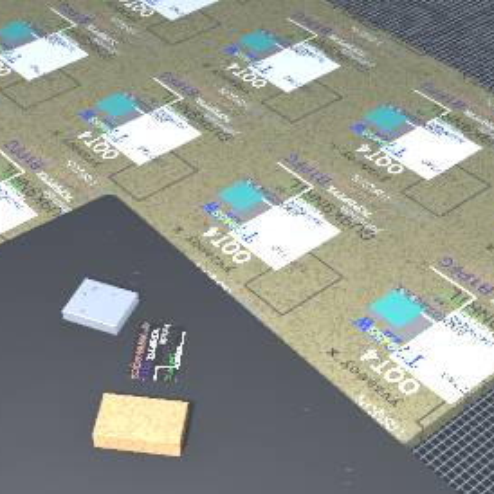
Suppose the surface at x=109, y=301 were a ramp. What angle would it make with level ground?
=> About 0 deg.
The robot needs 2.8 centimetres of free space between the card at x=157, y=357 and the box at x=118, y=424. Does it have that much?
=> Yes.
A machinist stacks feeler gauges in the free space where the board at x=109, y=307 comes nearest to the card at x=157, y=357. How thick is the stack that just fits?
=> About 1.7 centimetres.
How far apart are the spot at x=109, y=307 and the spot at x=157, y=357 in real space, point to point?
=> About 9.0 centimetres.
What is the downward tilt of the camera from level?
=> About 41 deg.
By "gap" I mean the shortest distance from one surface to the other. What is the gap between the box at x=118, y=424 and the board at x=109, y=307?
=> About 10.6 centimetres.
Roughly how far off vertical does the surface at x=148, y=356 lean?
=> About 90 deg.
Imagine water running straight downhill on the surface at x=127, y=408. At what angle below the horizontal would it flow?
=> About 0 deg.
